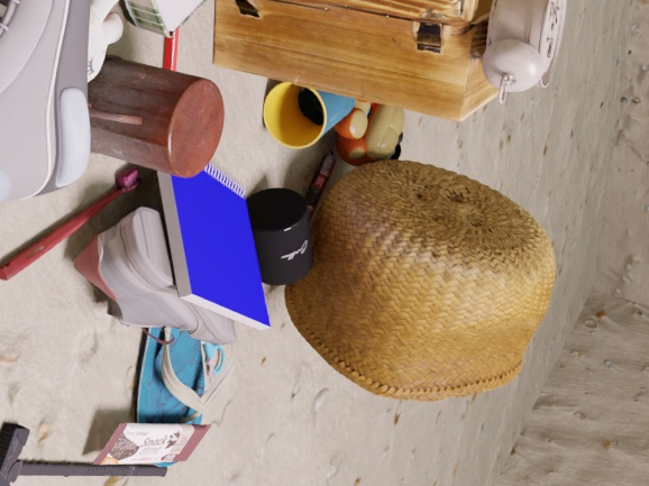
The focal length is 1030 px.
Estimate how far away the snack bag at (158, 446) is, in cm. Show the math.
Opposite edges: (93, 461), (209, 427)
True size across the line of sight ≈ 12.9 cm
Size in pixels = √((209 - 93)² + (461 - 427)²) = 121 px
Depth = focal length · true size / size in pixels = 1030 · 12.9 / 121 = 109.8 cm
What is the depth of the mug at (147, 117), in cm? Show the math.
Opposite edges: (88, 101), (222, 133)
True size across the line of sight ≈ 11.9 cm
Size in pixels = √((222 - 88)² + (133 - 101)²) = 138 px
Depth = focal length · true size / size in pixels = 1030 · 11.9 / 138 = 88.8 cm
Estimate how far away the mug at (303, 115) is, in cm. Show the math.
Opposite edges: (262, 106), (354, 106)
True size across the line of sight ≈ 10.8 cm
Size in pixels = 354 - 262 = 92 px
Depth = focal length · true size / size in pixels = 1030 · 10.8 / 92 = 120.9 cm
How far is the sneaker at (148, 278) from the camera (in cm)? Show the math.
Opposite edges: (137, 208), (229, 344)
True size across the line of sight ≈ 16.1 cm
Size in pixels = √((229 - 137)² + (344 - 208)²) = 164 px
Depth = focal length · true size / size in pixels = 1030 · 16.1 / 164 = 101.1 cm
